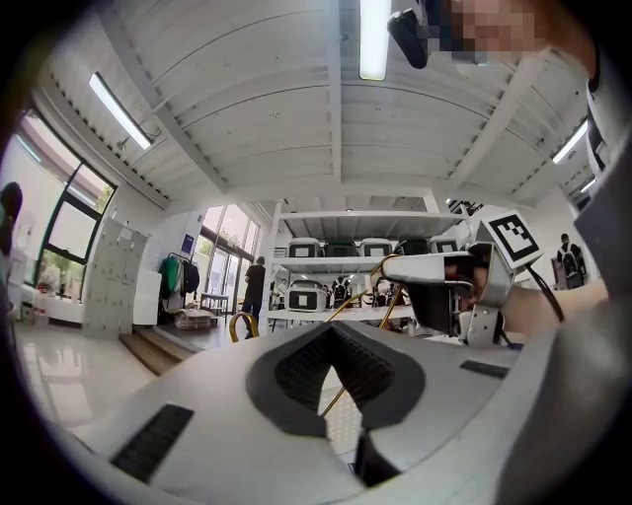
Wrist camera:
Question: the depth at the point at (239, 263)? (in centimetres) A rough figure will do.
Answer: I'd estimate 483 centimetres.

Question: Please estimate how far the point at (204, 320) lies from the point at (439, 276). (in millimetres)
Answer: approx 3571 millimetres

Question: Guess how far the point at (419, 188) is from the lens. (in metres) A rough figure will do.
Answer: Roughly 1.88 metres.

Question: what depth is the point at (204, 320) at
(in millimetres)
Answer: Roughly 2327 millimetres from the viewpoint.

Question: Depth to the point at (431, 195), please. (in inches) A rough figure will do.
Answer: About 73 inches.

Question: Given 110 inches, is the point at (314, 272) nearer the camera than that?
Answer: yes

